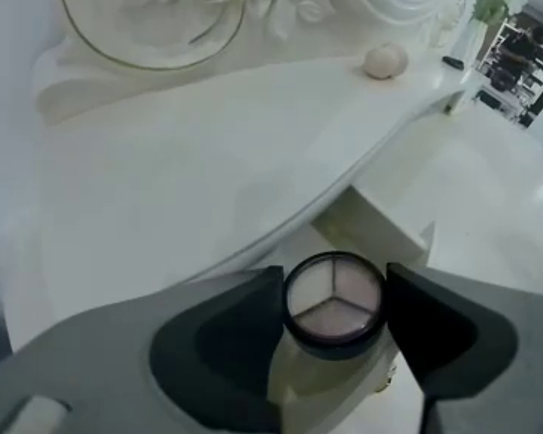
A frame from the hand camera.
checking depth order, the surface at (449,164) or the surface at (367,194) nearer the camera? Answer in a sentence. Out of the surface at (449,164) and the surface at (367,194), closest to the camera is the surface at (367,194).
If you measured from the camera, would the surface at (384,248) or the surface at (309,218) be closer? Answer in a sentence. The surface at (384,248) and the surface at (309,218) differ in depth, and the closer of them is the surface at (309,218).
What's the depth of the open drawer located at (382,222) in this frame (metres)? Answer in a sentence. Looking through the camera, the open drawer located at (382,222) is about 0.130 meters away.
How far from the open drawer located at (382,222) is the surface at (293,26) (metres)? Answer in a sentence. The real-world distance between the surface at (293,26) and the open drawer located at (382,222) is approximately 0.180 meters.
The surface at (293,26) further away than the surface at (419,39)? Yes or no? No
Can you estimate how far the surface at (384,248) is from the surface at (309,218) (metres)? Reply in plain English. Straight-line distance, the surface at (309,218) to the surface at (384,248): 0.062 meters.
